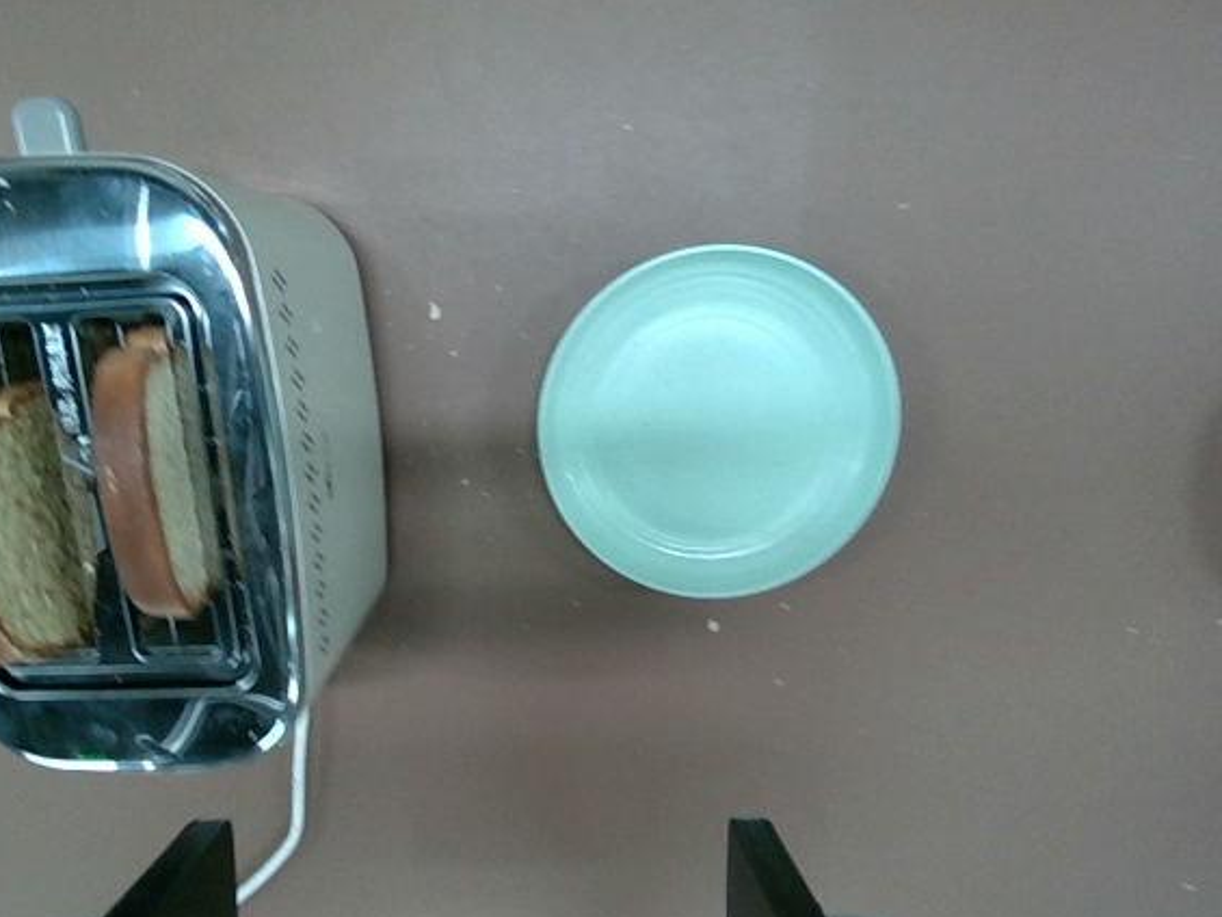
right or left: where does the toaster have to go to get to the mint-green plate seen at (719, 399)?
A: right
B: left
A: right
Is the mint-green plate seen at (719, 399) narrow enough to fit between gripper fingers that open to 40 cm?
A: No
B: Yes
B: Yes
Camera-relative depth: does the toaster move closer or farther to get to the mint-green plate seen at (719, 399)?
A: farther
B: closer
A: farther
